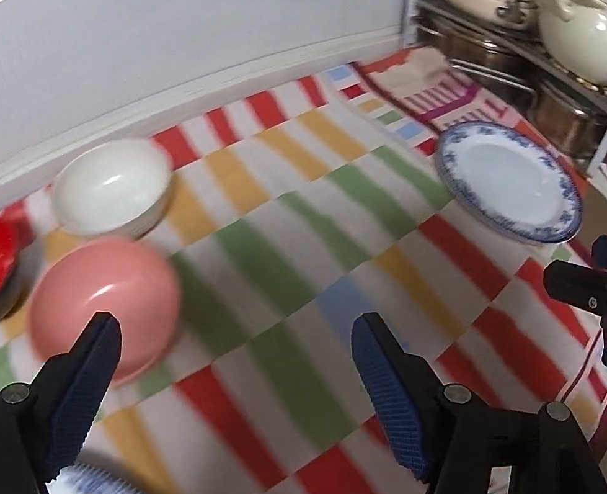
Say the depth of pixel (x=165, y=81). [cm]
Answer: 41.4 cm, roughly.
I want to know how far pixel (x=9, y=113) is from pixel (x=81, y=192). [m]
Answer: It comes to 0.131 m.
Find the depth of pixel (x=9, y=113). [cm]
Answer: Maybe 30.8 cm.
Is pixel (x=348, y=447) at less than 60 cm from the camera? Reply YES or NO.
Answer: YES
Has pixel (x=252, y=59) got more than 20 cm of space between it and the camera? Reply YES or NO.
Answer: YES
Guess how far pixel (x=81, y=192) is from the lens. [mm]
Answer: That's 353 mm.
